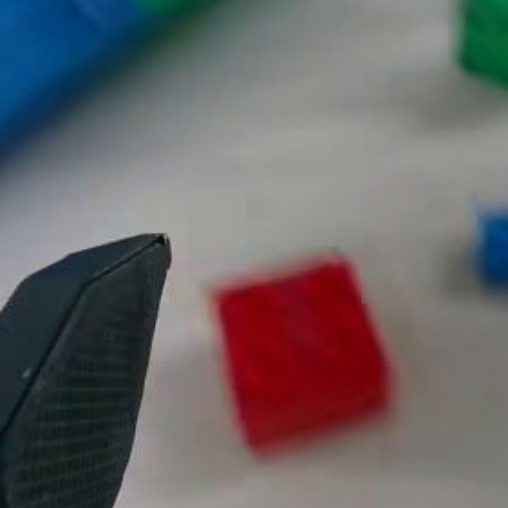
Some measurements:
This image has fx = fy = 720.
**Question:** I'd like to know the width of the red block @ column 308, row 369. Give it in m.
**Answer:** From the image, the width of the red block @ column 308, row 369 is estimated at 0.031 m.

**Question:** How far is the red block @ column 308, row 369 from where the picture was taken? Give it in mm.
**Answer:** The camera sees the red block @ column 308, row 369 at a depth of 144 mm.

